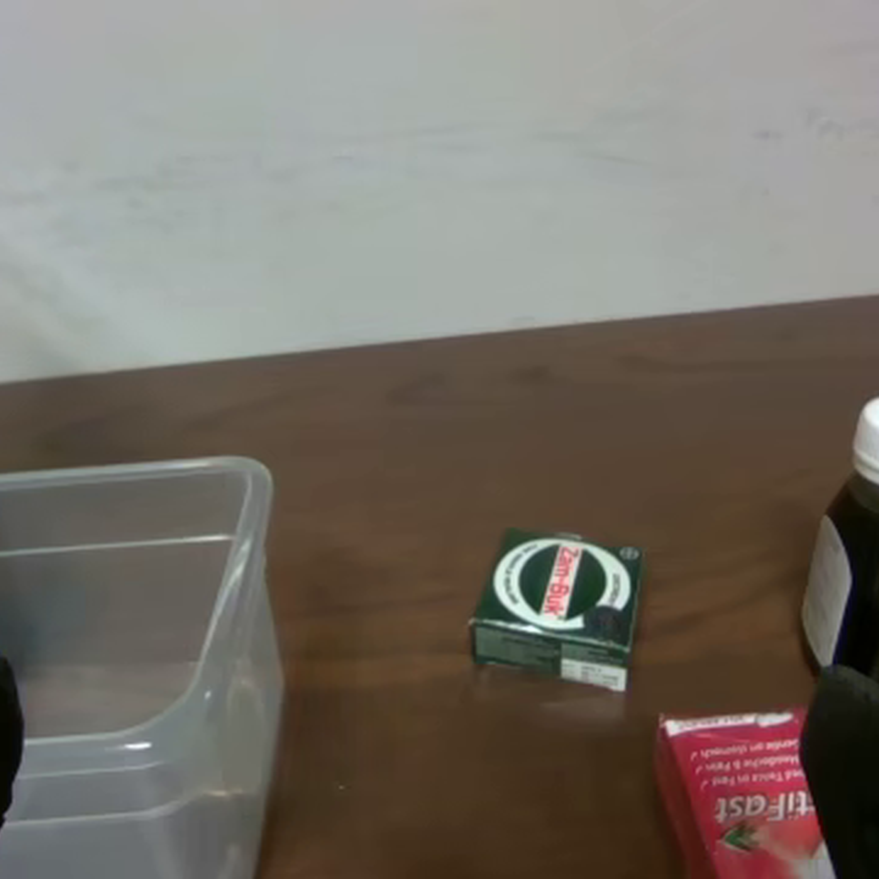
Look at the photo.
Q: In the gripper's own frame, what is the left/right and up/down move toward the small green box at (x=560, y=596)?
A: Right: 0.06 metres and down: 0.12 metres.
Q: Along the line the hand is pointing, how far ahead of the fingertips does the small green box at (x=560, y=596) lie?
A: Approx. 0.19 metres.
